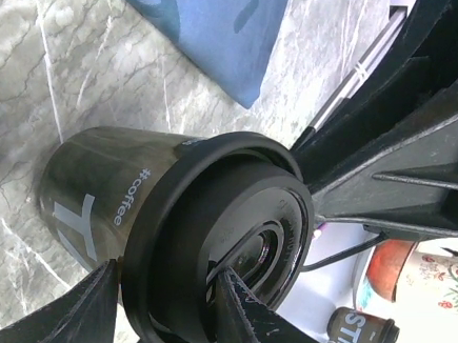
Query: Under 5 centimeters from my fingertips to the takeout coffee at (162, 233)? (yes/no)
Result: yes
